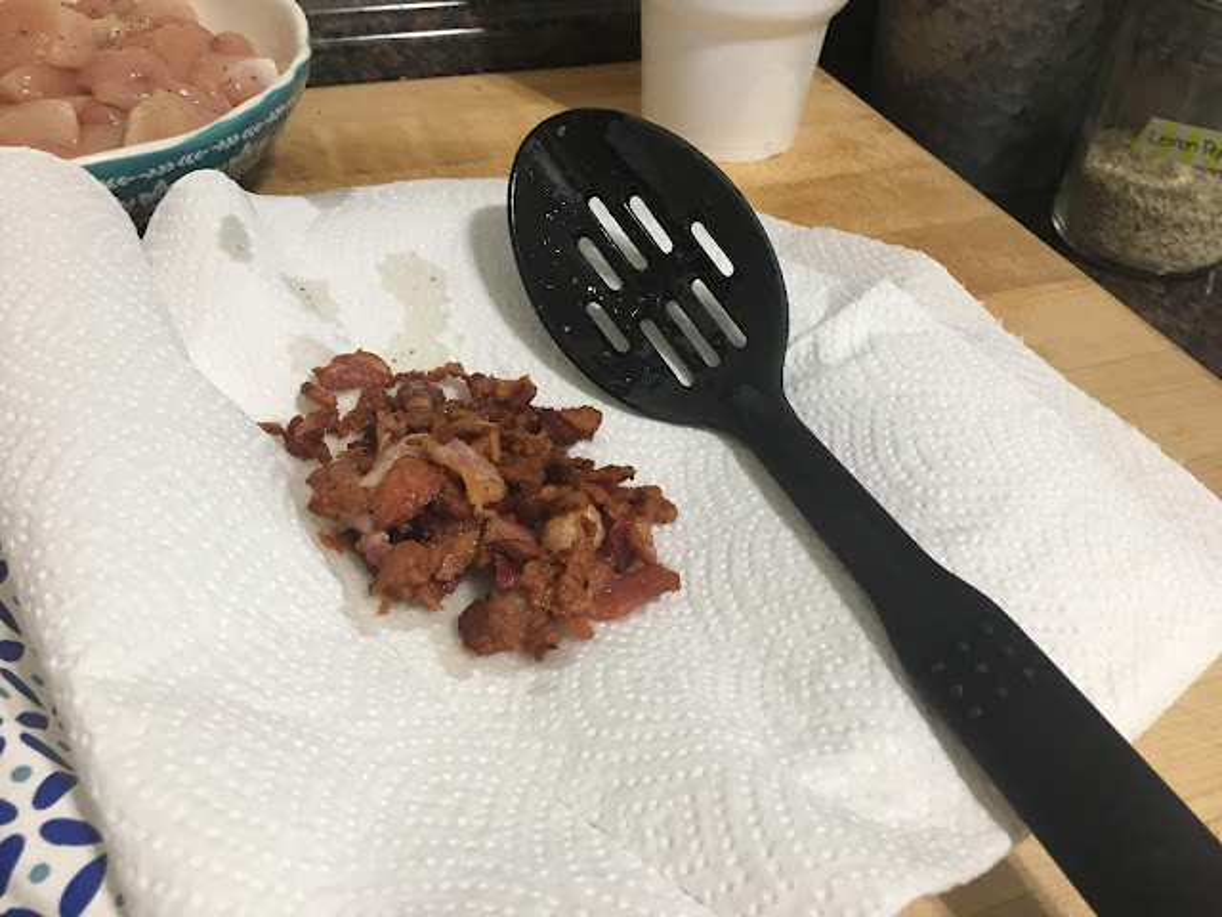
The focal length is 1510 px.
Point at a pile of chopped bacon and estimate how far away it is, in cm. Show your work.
Position in the image: (480, 503)
Endpoints: (300, 415), (659, 595)
Apparent size = sqrt((659 - 300)^2 + (595 - 415)^2) = 402 px
True size: about 11.3 cm
Depth = focal length * true size / apparent size = 1510 * 11.3 / 402 = 42.4 cm
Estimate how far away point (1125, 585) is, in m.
0.397
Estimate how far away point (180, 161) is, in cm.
50.6
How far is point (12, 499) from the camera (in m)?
0.377
